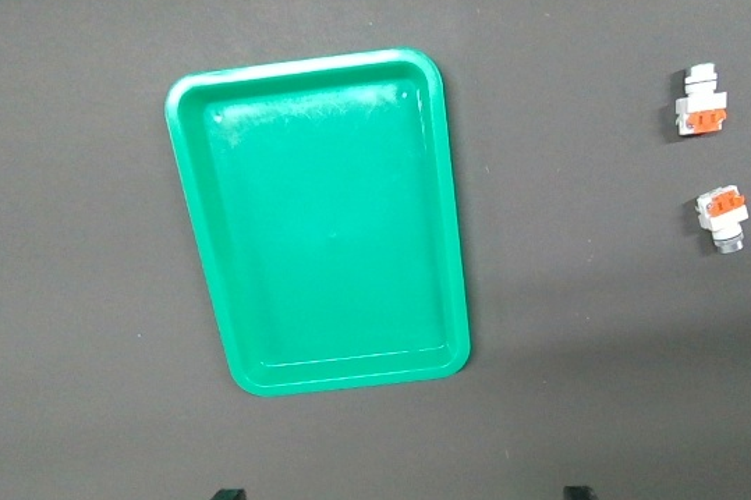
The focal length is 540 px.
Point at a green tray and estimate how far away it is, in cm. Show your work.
Location: (315, 167)
Edge pixels: (299, 62), (339, 388)
Size in the image = sqrt((339 - 299)^2 + (388 - 62)^2) = 328 px
Physical size ≈ 33.0 cm
Depth = focal length * physical size / size in the image = 540 * 33.0 / 328 = 54.3 cm
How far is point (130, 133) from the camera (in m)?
0.537
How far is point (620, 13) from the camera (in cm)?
50.8
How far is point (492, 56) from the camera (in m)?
0.519
